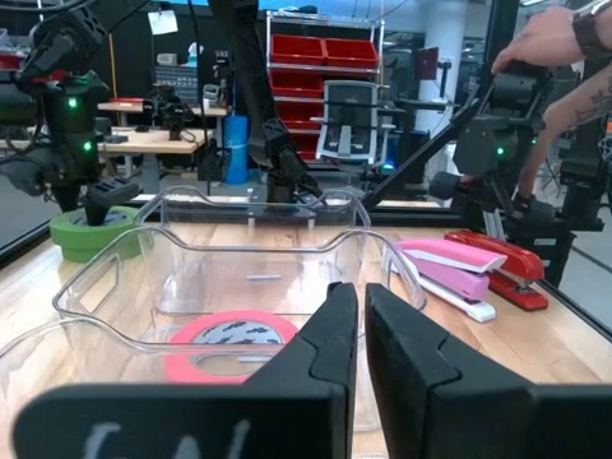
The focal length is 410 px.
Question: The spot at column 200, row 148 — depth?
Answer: Roughly 2.374 metres.

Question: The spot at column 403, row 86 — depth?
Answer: Roughly 3.679 metres.

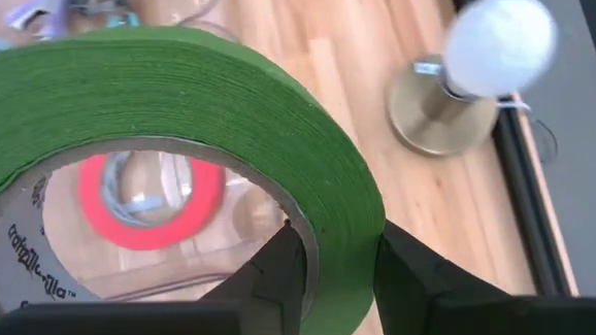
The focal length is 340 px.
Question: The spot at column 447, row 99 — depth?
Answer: Roughly 0.257 metres.

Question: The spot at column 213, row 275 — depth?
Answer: Roughly 0.311 metres.

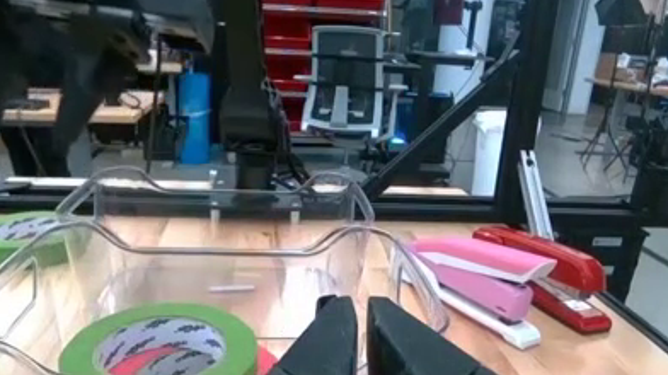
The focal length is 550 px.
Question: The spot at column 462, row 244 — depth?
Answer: Roughly 0.531 metres.

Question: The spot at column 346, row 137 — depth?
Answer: Roughly 3.652 metres.

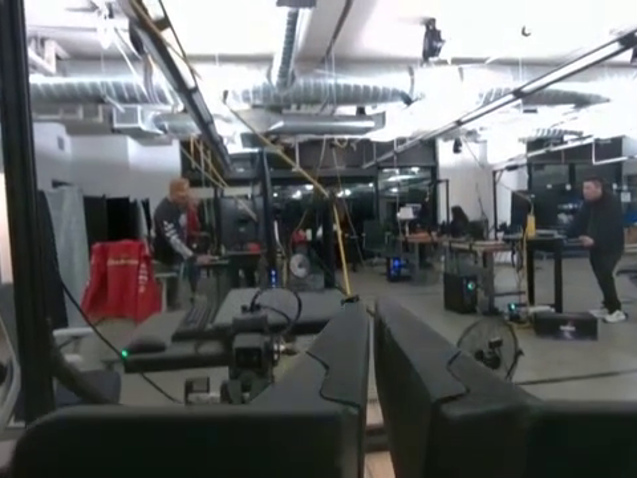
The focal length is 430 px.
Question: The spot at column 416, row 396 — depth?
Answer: Roughly 0.069 metres.

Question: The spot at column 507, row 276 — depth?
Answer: Roughly 4.147 metres.

